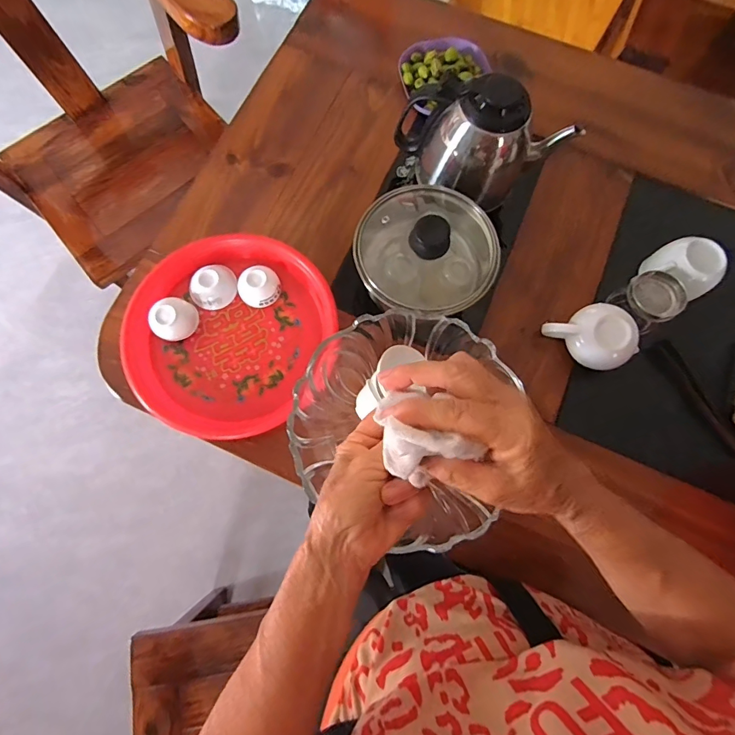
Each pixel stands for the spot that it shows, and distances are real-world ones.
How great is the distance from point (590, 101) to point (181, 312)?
0.64 meters

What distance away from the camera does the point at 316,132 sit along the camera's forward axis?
62.5 cm

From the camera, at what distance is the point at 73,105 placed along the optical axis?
3.202 feet

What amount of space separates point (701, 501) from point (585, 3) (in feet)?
4.74

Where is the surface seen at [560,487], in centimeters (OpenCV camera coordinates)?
(11.6, 7.2, 26.7)

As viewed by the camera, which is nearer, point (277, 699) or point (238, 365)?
point (277, 699)

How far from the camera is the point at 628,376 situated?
1.852 ft

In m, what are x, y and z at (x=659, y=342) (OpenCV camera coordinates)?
(0.363, -0.033, 0.547)

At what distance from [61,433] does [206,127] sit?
0.92 m

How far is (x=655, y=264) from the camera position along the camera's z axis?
547mm

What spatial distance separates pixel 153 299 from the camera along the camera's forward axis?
535 mm

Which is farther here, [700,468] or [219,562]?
[219,562]

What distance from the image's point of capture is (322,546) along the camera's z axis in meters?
0.28

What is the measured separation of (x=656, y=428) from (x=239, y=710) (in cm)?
54.3

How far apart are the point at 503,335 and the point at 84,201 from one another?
988 mm

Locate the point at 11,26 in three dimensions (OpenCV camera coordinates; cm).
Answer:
(-73.4, -70.2, 83.8)

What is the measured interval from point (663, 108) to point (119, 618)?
1.55m

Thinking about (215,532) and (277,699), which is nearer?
(277,699)

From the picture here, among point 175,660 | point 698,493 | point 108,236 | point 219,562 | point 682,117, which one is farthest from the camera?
point 219,562

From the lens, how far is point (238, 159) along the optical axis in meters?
0.60

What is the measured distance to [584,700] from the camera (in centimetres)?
25.3

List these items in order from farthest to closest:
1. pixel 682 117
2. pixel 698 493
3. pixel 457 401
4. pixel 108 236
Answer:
pixel 108 236, pixel 682 117, pixel 698 493, pixel 457 401

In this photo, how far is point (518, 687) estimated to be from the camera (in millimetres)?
290
